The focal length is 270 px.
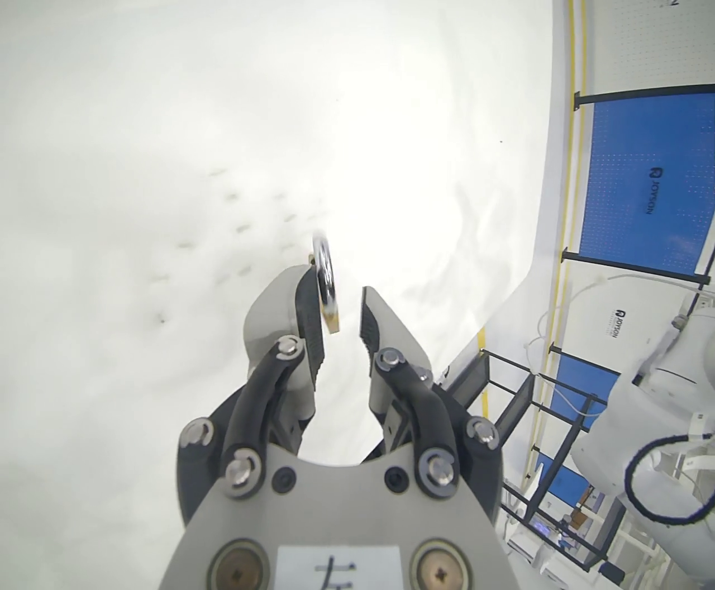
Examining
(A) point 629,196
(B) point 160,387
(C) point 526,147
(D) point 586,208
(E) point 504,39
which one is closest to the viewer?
(B) point 160,387

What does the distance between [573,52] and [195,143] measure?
2.932 m

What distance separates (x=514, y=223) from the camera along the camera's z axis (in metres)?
0.397

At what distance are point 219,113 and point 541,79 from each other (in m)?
0.412

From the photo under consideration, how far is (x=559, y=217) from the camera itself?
7.886 feet

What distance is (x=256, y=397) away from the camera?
0.076 metres

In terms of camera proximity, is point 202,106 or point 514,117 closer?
point 202,106

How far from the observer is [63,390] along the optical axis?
12.1 centimetres

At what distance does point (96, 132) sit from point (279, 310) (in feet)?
0.345

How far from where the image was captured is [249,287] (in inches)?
6.51

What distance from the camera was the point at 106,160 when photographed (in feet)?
0.348

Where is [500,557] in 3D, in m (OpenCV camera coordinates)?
(0.029, 0.050, 0.047)

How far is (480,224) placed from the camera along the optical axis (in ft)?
1.083

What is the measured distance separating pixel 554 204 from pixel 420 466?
300.0 cm

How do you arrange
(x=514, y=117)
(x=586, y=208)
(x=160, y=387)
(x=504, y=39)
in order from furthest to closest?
(x=586, y=208) > (x=514, y=117) > (x=504, y=39) > (x=160, y=387)

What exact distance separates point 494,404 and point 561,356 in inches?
45.85

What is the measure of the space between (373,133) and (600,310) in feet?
11.339

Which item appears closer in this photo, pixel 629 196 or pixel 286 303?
pixel 286 303

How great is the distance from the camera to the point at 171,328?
14.4 centimetres

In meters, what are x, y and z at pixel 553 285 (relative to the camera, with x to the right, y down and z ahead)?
(2.202, -0.116, 2.790)

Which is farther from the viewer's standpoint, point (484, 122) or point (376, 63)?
point (484, 122)

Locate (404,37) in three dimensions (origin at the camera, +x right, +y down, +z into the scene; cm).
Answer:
(3.9, -17.9, 17.5)

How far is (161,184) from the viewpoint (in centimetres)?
12.1
